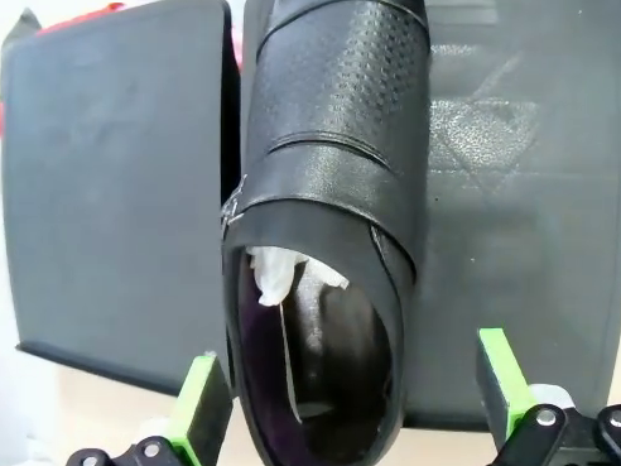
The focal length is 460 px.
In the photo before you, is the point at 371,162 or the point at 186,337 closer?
the point at 371,162

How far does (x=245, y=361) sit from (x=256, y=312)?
0.025 m

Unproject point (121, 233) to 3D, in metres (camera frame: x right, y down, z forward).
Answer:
(-0.123, 0.000, 0.282)

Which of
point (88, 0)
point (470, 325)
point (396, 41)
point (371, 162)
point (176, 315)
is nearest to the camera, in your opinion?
point (371, 162)

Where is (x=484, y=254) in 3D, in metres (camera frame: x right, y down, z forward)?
(0.088, 0.011, 0.222)

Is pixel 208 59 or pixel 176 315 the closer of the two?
pixel 208 59

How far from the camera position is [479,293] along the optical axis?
0.737 ft

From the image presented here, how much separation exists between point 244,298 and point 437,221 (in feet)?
0.346

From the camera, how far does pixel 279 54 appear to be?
0.192 metres

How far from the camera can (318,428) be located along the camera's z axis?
204 mm

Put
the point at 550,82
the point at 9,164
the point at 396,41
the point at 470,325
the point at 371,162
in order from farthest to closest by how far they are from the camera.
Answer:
the point at 9,164 > the point at 470,325 > the point at 550,82 > the point at 396,41 > the point at 371,162

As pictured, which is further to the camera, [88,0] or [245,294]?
[88,0]

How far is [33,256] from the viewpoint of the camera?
31.3cm

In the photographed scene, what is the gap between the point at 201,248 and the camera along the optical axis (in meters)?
0.263

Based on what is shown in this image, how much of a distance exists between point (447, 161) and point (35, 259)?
0.992ft

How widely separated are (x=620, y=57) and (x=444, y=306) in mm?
162

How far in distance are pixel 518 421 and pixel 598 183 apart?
0.158m

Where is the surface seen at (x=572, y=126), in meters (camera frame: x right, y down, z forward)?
(0.130, -0.053, 0.199)

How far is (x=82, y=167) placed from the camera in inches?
11.25

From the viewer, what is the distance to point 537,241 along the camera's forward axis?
212 mm

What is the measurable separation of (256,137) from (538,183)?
0.139m

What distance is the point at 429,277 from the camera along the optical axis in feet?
0.759

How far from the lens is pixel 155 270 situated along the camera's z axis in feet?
0.908
